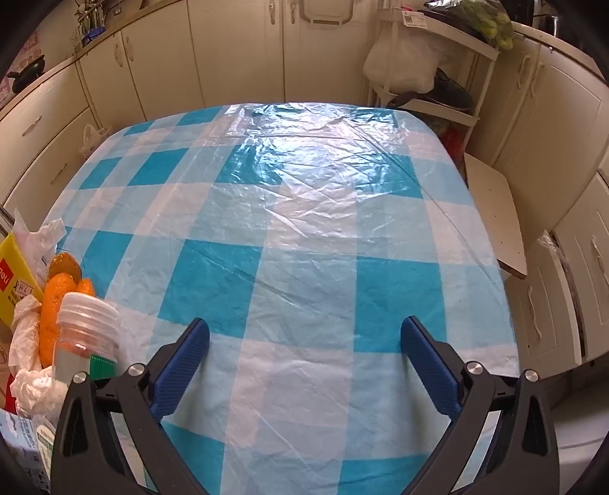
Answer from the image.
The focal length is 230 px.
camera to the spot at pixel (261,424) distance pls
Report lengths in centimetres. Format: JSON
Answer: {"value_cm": 8.4}
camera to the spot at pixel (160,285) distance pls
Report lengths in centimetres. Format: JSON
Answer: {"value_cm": 11.7}
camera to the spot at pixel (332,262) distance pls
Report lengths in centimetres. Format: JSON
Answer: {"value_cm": 12.5}
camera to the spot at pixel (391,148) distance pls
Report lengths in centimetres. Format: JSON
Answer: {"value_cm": 17.9}
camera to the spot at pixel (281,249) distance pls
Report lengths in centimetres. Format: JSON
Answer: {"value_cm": 12.8}
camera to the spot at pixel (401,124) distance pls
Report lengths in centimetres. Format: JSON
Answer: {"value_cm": 20.3}
